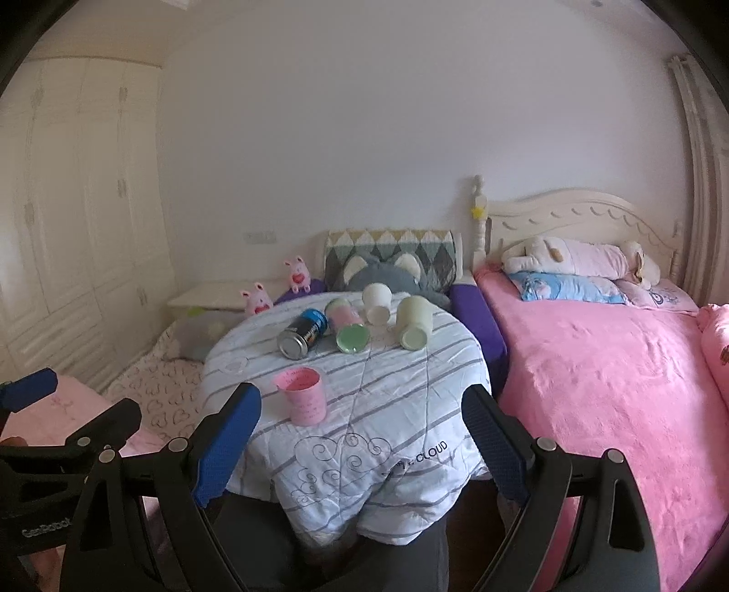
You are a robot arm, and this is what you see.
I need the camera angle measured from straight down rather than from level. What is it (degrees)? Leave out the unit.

68

